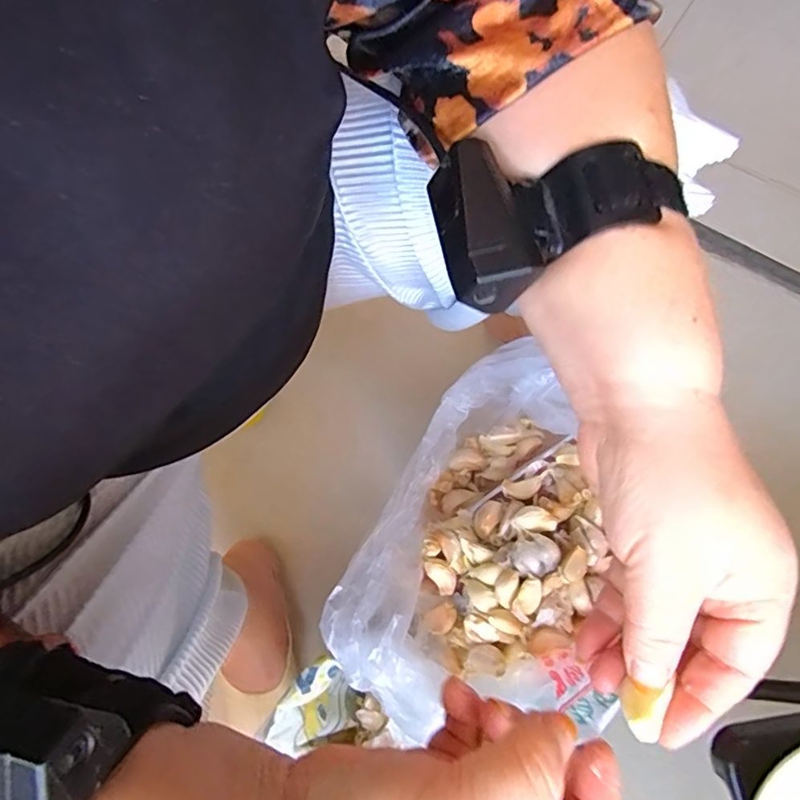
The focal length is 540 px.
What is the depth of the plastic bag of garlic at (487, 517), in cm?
41.1
